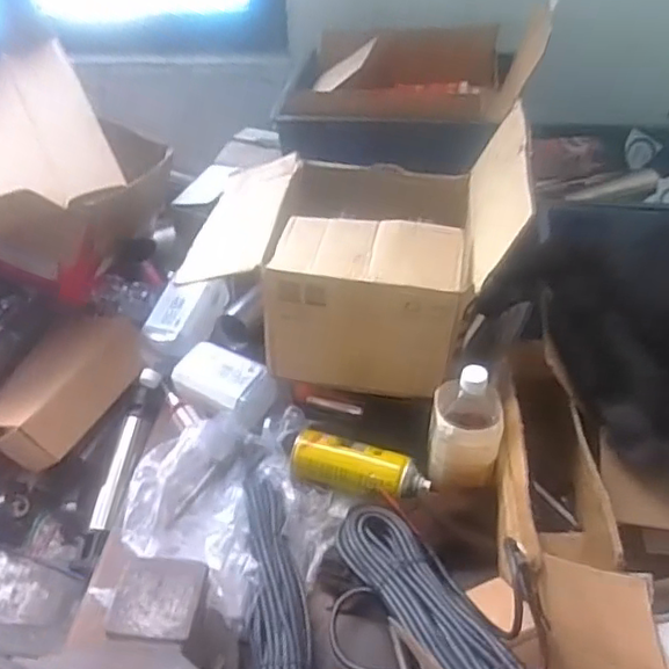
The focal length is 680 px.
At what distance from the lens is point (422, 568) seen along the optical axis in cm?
76.6

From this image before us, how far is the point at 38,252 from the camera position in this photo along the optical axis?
4.229 ft

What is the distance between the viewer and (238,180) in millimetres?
1116

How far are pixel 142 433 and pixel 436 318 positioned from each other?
0.522 m

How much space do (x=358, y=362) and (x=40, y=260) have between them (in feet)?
2.307

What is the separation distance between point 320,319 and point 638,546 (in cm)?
49.8

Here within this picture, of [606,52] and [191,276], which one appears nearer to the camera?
[191,276]

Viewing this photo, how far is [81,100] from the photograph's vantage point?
1.145m

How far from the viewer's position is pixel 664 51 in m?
1.444

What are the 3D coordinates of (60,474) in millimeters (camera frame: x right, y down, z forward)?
(-435, 223, 1064)

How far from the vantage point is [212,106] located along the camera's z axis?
1.609 metres

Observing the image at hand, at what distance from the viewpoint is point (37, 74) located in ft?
3.856

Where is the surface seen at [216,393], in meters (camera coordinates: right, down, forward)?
(-0.180, 0.090, 1.031)

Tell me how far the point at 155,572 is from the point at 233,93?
1202 mm

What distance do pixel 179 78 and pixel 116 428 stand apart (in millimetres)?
912

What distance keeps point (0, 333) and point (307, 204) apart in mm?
608

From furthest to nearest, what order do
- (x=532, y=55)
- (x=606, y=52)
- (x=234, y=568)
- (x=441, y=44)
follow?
1. (x=606, y=52)
2. (x=441, y=44)
3. (x=532, y=55)
4. (x=234, y=568)

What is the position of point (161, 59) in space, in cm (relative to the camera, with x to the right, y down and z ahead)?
(-39.4, -62.4, 157.7)

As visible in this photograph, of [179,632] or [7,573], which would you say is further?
[7,573]

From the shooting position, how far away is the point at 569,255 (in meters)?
1.071

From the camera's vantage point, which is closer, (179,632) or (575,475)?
(179,632)

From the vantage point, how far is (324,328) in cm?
92.0

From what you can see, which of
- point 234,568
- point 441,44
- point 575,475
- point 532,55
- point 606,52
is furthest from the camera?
point 606,52
